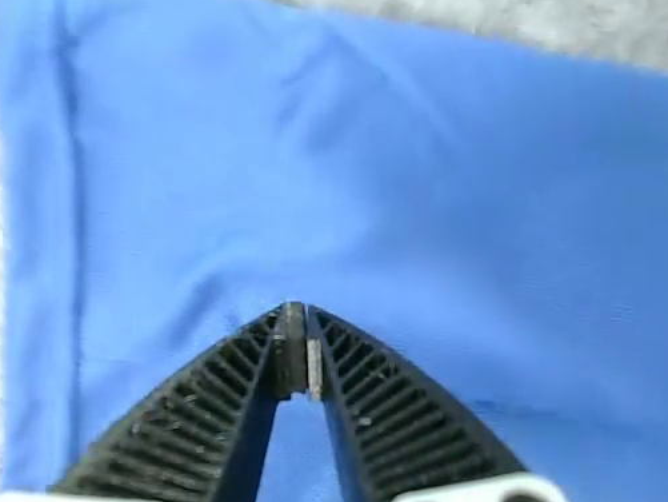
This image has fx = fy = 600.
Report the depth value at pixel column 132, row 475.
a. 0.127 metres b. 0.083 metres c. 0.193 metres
b
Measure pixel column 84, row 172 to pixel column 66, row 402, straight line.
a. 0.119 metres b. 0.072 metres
b
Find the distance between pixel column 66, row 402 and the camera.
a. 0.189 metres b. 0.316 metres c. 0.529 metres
a
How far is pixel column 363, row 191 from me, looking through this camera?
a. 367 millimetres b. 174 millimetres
b
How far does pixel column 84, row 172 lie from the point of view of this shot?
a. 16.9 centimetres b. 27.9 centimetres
a
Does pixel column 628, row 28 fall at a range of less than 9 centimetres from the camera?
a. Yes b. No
b
